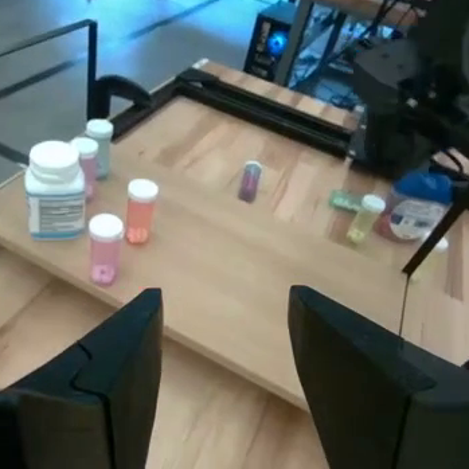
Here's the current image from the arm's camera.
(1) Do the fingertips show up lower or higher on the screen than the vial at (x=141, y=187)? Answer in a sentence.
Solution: The fingertips are lower in the 2D image.
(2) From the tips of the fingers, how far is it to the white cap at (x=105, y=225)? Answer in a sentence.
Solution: The distance from the fingertips to the white cap at (x=105, y=225) is 23.8 cm.
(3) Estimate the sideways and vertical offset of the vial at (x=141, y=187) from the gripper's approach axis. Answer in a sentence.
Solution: Aligning the claw with the vial at (x=141, y=187) in the gripper frame takes 4.9 cm to the left and 3.8 cm down.
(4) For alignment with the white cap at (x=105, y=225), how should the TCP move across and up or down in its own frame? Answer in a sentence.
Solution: To line the gripper up with the white cap at (x=105, y=225) in its own frame, it should move 7.3 cm to the left and 5.5 cm down.
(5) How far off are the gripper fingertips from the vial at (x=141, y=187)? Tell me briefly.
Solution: Distance from the fingertips to the vial at (x=141, y=187): 27.9 cm.
